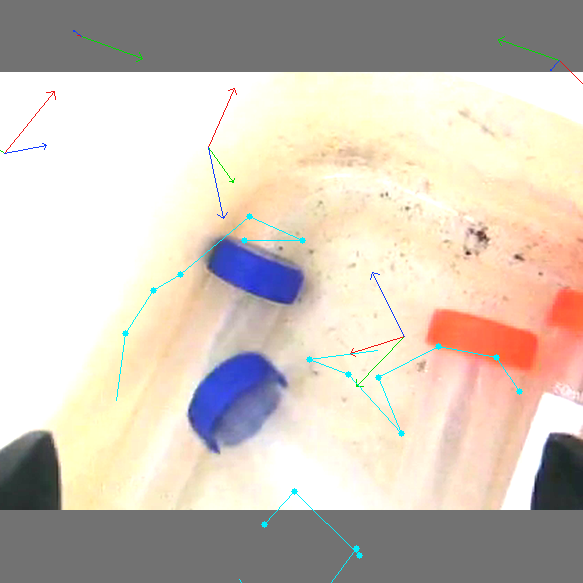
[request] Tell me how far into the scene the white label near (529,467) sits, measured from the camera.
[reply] roughly 10.8 centimeters
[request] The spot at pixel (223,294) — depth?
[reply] roughly 25.9 centimeters
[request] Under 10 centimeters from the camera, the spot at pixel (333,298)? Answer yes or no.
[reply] no
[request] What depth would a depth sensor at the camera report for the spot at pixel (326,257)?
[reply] roughly 25.7 centimeters
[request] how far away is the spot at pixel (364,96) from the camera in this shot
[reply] roughly 19.5 centimeters
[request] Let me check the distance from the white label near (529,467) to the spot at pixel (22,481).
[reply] roughly 7.6 centimeters
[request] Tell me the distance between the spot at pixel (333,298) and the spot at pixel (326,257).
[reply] roughly 1.6 centimeters
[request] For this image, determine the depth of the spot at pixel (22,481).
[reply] roughly 9.6 centimeters
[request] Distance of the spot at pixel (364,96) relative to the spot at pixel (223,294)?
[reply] roughly 9.7 centimeters
